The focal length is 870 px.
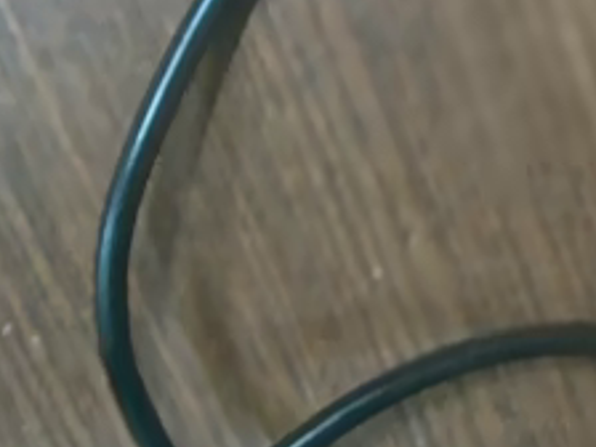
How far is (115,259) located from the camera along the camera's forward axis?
0.092 m

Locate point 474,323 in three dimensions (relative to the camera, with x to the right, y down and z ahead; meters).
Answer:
(0.019, 0.011, 0.094)

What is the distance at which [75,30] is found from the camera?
0.090 meters

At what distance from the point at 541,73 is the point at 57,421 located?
6.5cm

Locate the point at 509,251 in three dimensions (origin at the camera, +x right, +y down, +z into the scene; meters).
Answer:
(0.022, 0.003, 0.093)

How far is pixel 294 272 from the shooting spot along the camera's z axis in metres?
0.094

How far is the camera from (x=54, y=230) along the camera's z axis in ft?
0.306

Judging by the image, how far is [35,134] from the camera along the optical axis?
0.092 meters

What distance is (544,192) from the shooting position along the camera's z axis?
9.2 cm

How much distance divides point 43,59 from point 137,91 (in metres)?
0.010

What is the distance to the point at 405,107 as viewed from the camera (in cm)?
9.1

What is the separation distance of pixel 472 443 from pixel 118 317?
4.2 centimetres

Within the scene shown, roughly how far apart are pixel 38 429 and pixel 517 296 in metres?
0.056

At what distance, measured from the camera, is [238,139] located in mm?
92

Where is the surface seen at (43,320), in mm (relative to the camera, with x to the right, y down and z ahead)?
(-29, 11, 95)

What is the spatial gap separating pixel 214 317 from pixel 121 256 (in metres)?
0.012

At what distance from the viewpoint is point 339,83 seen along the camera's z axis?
91mm

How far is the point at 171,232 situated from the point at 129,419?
0.022 meters
